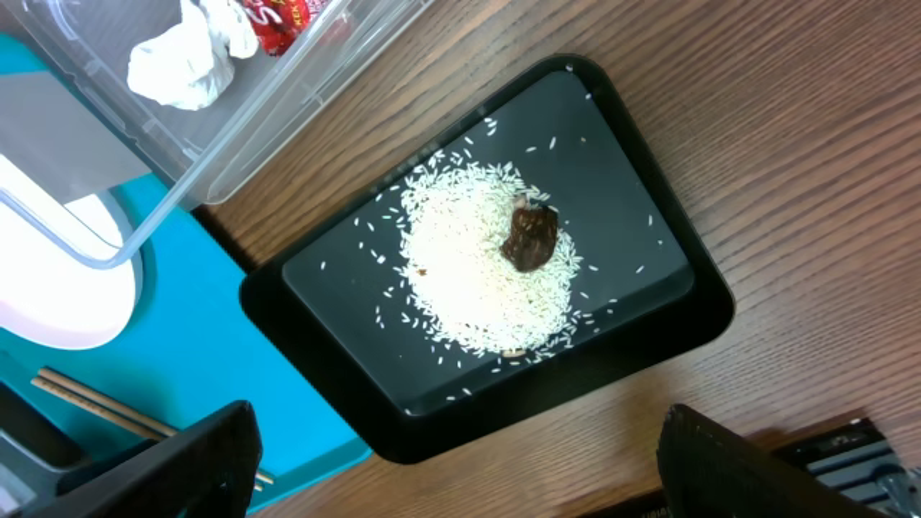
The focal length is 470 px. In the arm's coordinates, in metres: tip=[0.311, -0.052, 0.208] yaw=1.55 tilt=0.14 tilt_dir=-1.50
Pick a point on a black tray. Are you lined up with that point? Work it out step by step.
Black tray: pixel (371, 367)
Where the gripper would land: (508, 166)
Gap right in the image ≈ -0.102 m
Gap up in the image ≈ -0.167 m
Image right, in the arm's axes = (cos(yaw), sin(yaw)) = (cos(1.55), sin(1.55)) = (0.021, 1.000)
Image up, in the arm's axes = (-sin(yaw), cos(yaw)) = (-1.000, 0.021)
Move = gap right × image right + gap up × image up = -0.102 × (0.021, 1.000) + (-0.167) × (-1.000, 0.021) = (0.165, -0.106) m
New position = tip + move = (0.311, -0.052) + (0.165, -0.106) = (0.476, -0.158) m
Length of the move = √(0.165² + (-0.106)²) = 0.196 m
Lined up (within 0.02 m)? 0.196 ≥ 0.02, so no
